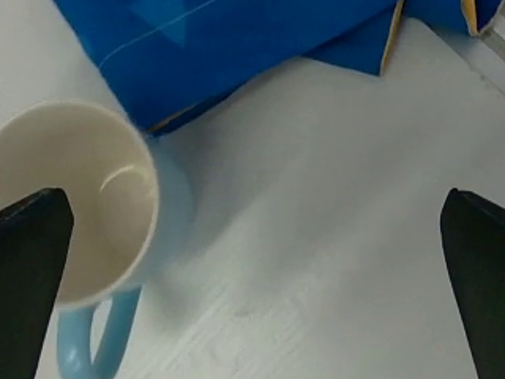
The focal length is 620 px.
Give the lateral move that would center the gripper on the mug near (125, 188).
6.6 cm left
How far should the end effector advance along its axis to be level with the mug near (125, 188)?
10.1 cm
